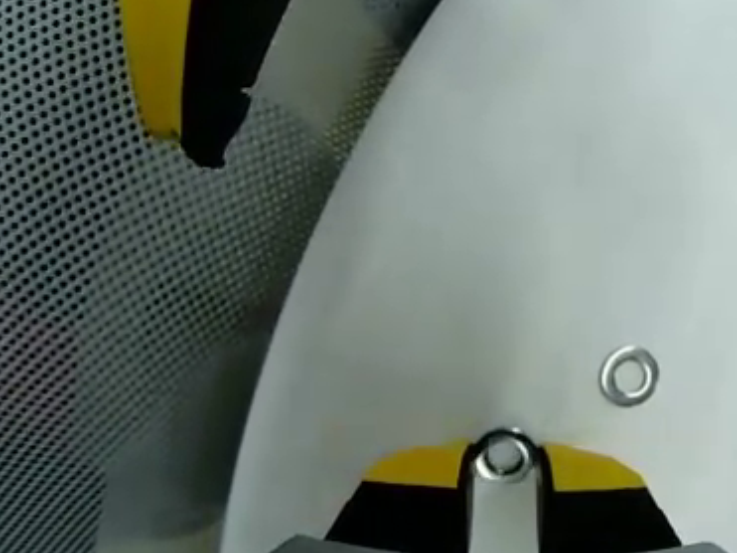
Input: What distance separates the spot at pixel (434, 110) from the camera?
Output: The camera depth at the spot at pixel (434, 110) is 5.5 in.
Input: Estimate how far from the lens the spot at pixel (442, 361) is.
Output: From where the picture was taken, the spot at pixel (442, 361) is about 5.1 in away.
Input: Is there a washer in this image?
Output: Yes.
